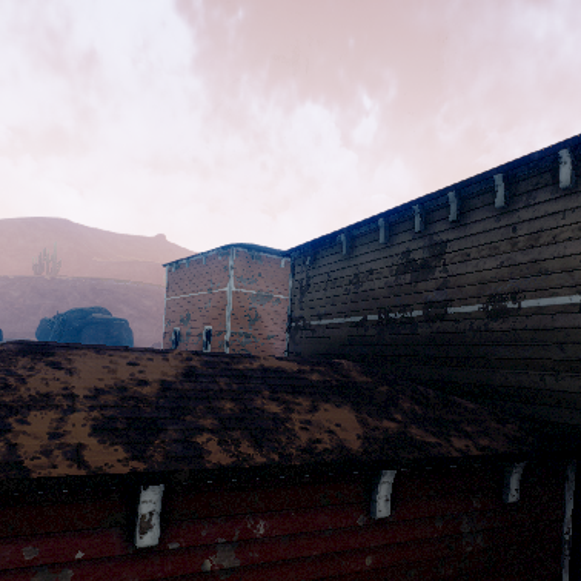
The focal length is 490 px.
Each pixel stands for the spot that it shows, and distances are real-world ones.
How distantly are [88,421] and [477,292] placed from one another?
6447mm

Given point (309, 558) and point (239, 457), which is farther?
point (309, 558)

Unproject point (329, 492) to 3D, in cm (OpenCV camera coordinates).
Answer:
(35, 181, 418)

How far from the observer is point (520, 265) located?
7.46 m

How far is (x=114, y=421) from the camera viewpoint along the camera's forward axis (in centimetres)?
384

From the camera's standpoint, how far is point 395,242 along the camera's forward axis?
10.3 metres

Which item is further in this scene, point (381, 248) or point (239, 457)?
point (381, 248)

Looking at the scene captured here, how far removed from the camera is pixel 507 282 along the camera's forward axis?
7.61 metres

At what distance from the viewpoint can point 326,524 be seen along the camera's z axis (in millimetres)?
4121

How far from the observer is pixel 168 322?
30.1 m

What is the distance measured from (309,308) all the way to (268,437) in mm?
9179

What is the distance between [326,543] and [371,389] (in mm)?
2113

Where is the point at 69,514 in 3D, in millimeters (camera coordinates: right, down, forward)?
(-1529, 1557, 3265)

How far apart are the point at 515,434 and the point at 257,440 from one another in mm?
3202

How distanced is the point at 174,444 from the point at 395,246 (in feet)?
24.7

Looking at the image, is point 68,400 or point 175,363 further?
point 175,363

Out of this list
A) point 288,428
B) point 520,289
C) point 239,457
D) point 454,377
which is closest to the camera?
point 239,457

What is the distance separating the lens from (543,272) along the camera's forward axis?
23.2 feet

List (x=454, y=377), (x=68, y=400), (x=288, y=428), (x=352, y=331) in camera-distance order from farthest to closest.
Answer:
(x=352, y=331)
(x=454, y=377)
(x=288, y=428)
(x=68, y=400)

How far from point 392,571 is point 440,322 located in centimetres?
517

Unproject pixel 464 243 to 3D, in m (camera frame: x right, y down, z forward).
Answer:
(2.99, -0.75, 8.53)

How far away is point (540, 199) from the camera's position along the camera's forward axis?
7.33m

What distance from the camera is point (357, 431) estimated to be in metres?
4.61
